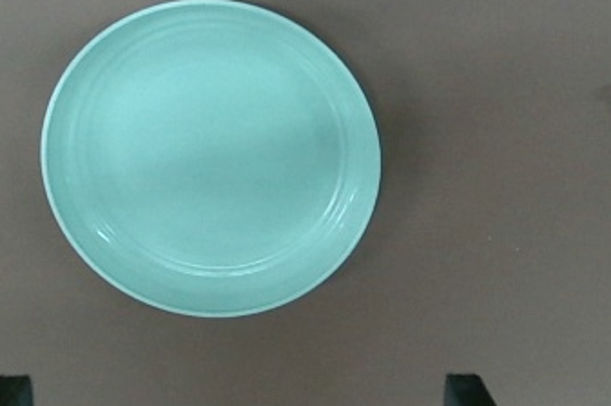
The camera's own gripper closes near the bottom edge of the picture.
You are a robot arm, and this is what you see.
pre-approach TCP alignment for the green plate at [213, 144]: left 3.4 cm; up 2.8 cm
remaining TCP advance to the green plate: 26.8 cm
